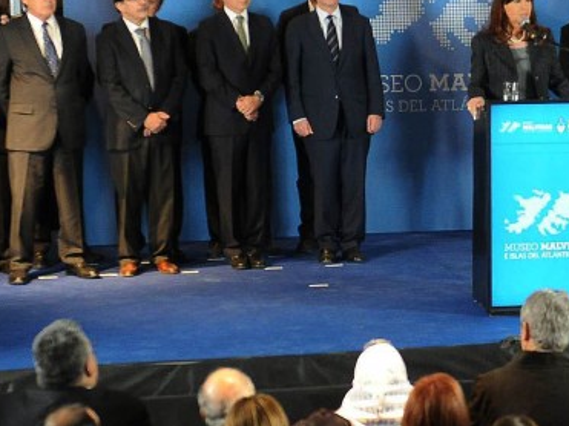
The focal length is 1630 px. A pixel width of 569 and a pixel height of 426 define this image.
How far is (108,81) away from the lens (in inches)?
349

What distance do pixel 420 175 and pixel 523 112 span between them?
295cm

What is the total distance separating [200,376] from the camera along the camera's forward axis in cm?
641

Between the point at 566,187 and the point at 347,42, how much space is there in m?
2.22

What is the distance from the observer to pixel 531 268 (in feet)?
24.0

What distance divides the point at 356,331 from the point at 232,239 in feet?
6.77

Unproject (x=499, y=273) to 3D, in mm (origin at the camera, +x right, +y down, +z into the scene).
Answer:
(972, 274, 7330)

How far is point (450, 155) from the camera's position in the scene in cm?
1015

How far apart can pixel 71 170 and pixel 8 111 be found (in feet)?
1.49

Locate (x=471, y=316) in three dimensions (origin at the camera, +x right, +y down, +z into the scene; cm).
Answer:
(85, 47, 740)

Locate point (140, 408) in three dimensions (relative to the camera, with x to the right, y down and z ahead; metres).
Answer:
(-0.42, 0.58, 4.82)

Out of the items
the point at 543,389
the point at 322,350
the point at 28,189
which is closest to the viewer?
the point at 543,389

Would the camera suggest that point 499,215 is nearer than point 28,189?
Yes

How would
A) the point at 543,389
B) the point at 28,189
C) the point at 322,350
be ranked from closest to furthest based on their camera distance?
the point at 543,389 < the point at 322,350 < the point at 28,189

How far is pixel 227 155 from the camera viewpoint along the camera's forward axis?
9.06 metres

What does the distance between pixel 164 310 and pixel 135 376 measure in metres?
1.36

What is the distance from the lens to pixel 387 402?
5.21 meters

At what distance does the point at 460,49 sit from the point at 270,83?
1557mm

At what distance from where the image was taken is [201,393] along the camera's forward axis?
4565 mm

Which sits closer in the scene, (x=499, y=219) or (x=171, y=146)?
(x=499, y=219)

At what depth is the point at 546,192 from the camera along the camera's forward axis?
727 centimetres

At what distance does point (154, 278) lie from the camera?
28.7 ft

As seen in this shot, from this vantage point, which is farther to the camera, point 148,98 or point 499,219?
point 148,98
